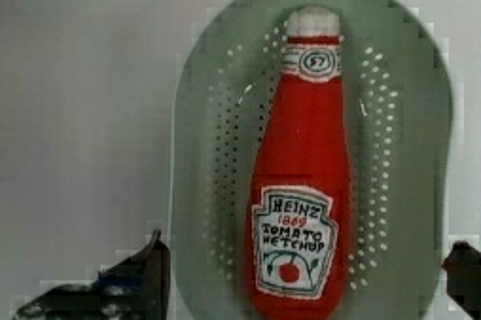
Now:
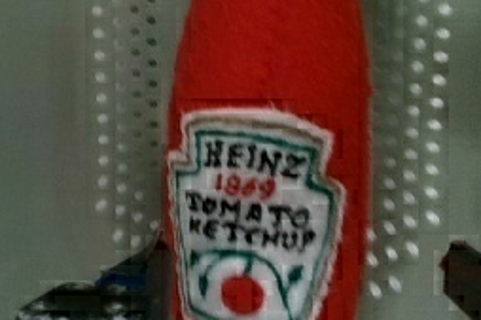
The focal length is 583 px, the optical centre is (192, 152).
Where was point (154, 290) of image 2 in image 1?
on the gripper
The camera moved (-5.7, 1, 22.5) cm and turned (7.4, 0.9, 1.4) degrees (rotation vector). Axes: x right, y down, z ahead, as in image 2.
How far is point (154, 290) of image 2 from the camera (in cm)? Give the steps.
Match in image 1: it moves with the camera, so can't triangulate
Depth by eye: about 12.9 cm
